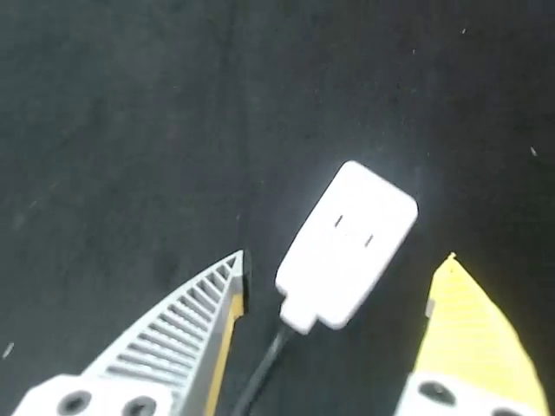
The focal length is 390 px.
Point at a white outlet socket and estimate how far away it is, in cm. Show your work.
Location: (347, 243)
Edges: (292, 327), (386, 181)
Apparent size = sqrt((386 - 292)^2 + (327 - 181)^2) = 174 px
Physical size: about 6.1 cm
Distance = focal length * physical size / apparent size = 390 * 6.1 / 174 = 13.7 cm
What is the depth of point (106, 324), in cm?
15.5
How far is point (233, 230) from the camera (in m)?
0.157
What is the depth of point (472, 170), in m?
0.156
